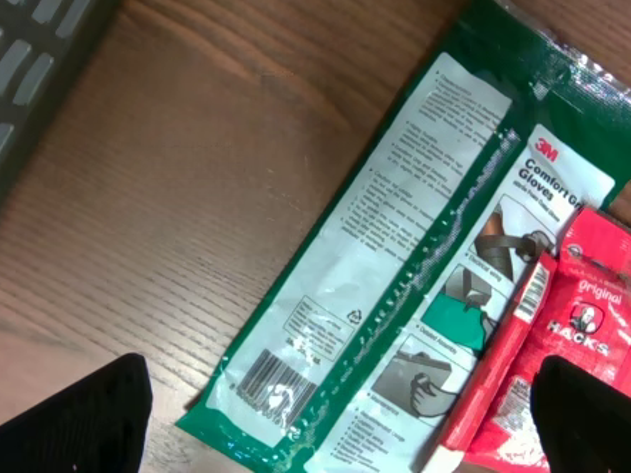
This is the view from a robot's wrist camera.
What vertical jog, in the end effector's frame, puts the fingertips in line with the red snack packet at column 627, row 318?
86 mm down

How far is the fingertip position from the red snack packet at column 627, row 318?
around 220 mm

